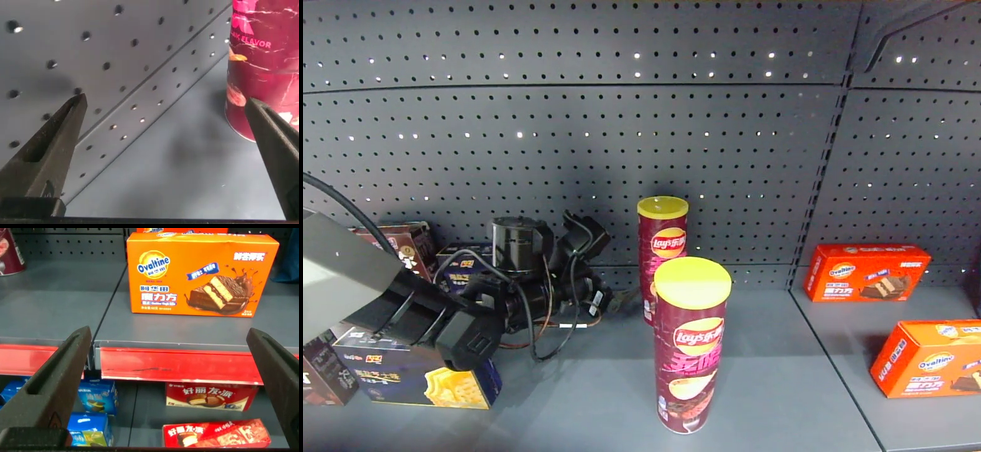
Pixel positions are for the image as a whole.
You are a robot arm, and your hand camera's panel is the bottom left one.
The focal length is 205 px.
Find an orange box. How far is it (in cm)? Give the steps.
Position in the image: (202, 274)
Endpoints: (129, 272), (267, 276)
Apparent size = sqrt((267 - 129)**2 + (276 - 272)**2) = 138 px
Actual size ~ 18.1 cm
Depth = focal length * actual size / apparent size = 205 * 18.1 / 138 = 26.9 cm
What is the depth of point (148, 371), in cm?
26.1
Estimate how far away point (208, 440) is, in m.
0.470
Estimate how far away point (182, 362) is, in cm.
25.6
